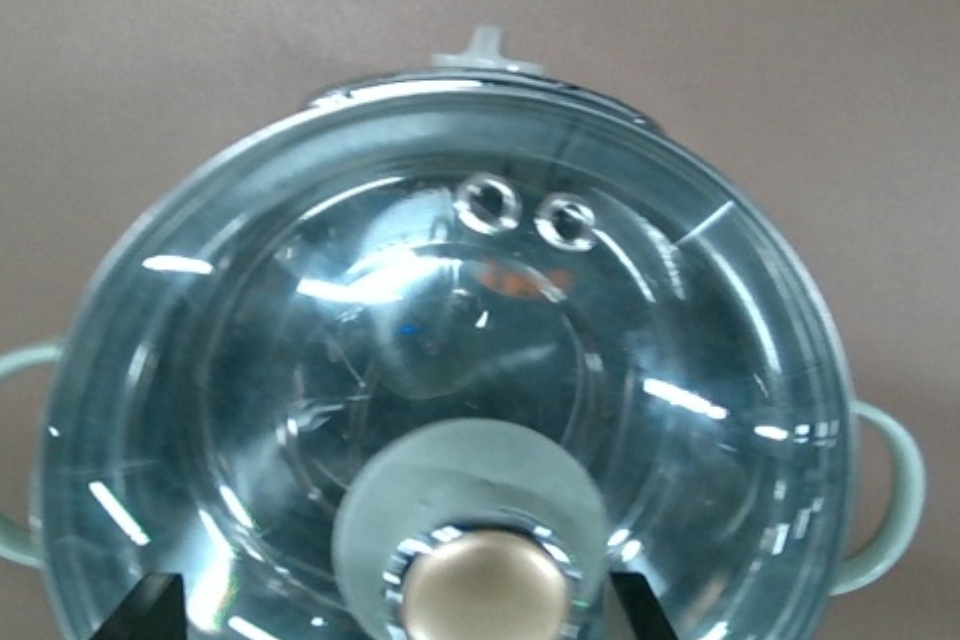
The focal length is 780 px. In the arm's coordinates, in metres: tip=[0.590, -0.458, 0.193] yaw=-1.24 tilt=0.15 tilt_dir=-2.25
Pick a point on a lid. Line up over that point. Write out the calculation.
Lid: pixel (463, 256)
Where the gripper would land: (395, 580)
Error right in the picture ≈ 0.025 m
Error up in the picture ≈ 0.056 m
Picture right, in the arm's axes = (cos(yaw), sin(yaw)) = (cos(-1.24), sin(-1.24)) = (0.325, -0.946)
Picture up, in the arm's axes = (-sin(yaw), cos(yaw)) = (0.946, 0.325)
Move = error right × picture right + error up × picture up = 0.025 × (0.325, -0.946) + 0.056 × (0.946, 0.325) = (0.061, -0.005) m
Goal = tip + move = (0.590, -0.458) + (0.061, -0.005) = (0.651, -0.463) m
Length of the move = √(0.061² + (-0.005)²) = 0.061 m
Lined up before moving (within 0.02 m)? 0.061 ≥ 0.02, so no
